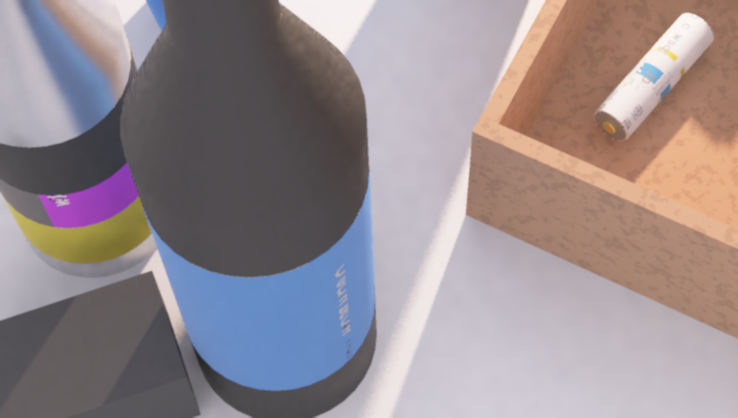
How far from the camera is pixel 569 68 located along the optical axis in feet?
2.25

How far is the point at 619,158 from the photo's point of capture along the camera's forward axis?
665 millimetres

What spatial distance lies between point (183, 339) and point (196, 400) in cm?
2.8

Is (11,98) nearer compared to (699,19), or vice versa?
(11,98)

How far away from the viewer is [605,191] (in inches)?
22.81

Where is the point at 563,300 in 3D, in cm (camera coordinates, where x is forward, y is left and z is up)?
(64.0, -8.2, -3.8)

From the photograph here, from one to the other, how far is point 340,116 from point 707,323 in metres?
0.25

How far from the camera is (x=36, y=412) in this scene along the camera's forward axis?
1.887 ft

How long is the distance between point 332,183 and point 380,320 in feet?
0.63

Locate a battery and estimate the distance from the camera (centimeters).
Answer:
[654,77], 66.2 centimeters

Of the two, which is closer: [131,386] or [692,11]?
[131,386]

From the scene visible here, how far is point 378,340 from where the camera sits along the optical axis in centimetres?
63.4

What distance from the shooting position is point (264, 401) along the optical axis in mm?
596

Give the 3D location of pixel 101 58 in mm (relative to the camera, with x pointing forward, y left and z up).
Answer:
(529, 93, 52)

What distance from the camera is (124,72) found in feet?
1.80

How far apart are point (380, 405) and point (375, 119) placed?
13.3cm

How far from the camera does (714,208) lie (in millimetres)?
654

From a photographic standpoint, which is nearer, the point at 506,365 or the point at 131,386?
the point at 131,386
